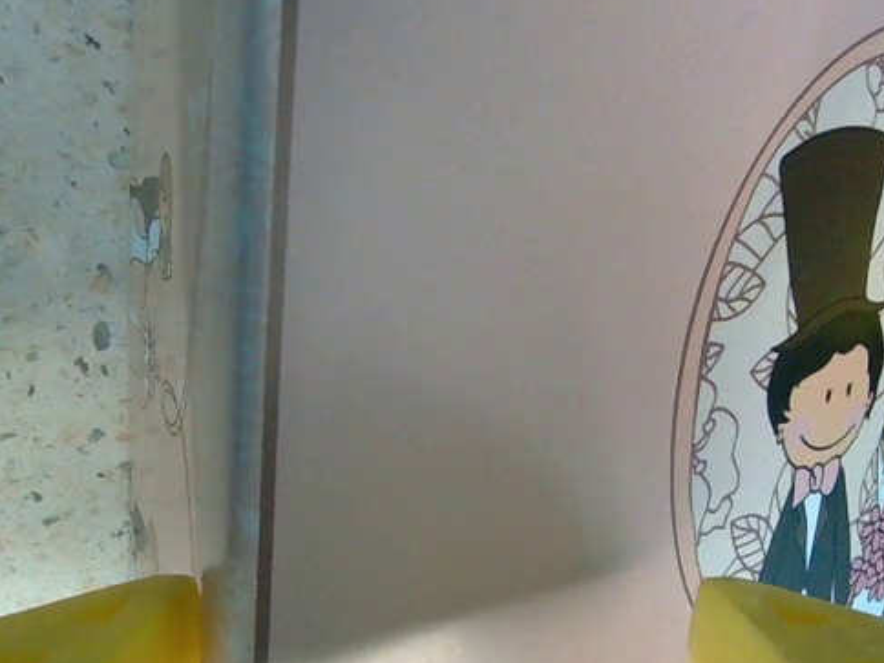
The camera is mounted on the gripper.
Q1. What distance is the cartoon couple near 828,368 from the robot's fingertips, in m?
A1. The gap is 0.074 m.

